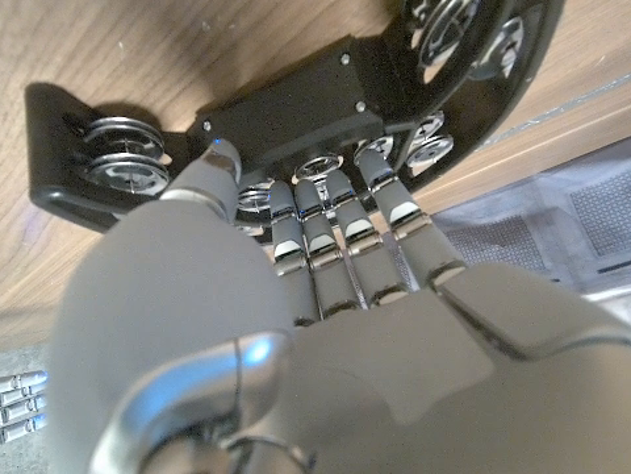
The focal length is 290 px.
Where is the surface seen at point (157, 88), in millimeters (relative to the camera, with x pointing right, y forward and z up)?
(-75, 136, 64)

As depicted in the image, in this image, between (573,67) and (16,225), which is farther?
(573,67)

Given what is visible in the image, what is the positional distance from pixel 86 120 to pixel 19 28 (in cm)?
3.6

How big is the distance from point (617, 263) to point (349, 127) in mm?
573

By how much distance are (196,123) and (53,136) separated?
6.2cm

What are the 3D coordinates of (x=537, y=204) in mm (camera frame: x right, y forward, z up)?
(384, 532, 51)

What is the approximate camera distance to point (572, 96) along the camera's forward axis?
280mm

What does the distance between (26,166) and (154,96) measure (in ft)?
0.289

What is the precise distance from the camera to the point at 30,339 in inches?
25.08

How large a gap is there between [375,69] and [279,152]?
54mm

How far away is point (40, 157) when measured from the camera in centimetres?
10.9

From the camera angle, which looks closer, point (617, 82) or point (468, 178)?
point (617, 82)

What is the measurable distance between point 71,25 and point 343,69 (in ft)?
0.334

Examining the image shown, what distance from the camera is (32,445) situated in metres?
0.685

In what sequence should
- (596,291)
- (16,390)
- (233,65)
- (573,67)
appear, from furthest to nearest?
(596,291)
(16,390)
(573,67)
(233,65)

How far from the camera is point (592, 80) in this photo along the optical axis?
0.865ft

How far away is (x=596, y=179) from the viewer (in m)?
0.492

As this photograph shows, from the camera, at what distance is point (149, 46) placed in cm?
11.7

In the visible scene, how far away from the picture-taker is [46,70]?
0.113 meters

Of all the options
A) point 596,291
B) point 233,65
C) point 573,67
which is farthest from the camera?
point 596,291

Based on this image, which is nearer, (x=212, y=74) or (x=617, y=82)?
(x=212, y=74)

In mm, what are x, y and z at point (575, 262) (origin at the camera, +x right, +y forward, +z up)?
(414, 490, -38)

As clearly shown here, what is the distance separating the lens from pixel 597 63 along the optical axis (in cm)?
23.9
